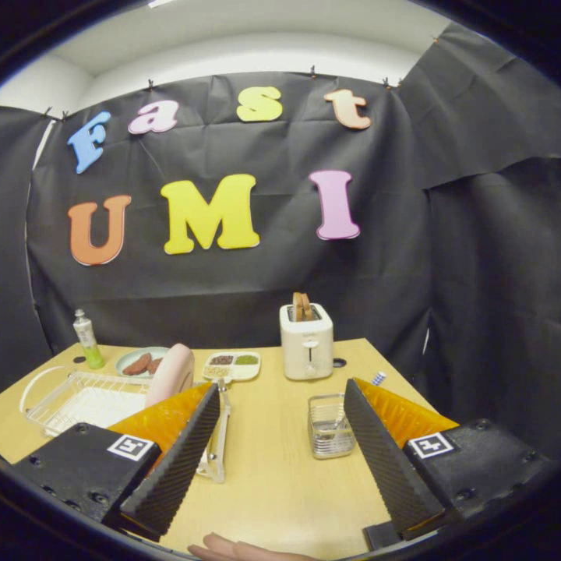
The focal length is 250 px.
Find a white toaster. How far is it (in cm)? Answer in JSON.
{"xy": [305, 336], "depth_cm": 55.7}
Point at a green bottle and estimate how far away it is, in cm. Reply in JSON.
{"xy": [84, 326], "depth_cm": 55.4}
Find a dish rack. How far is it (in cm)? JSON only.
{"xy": [98, 398], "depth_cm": 41.9}
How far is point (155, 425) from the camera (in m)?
0.084
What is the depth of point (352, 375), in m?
0.584
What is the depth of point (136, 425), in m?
0.079
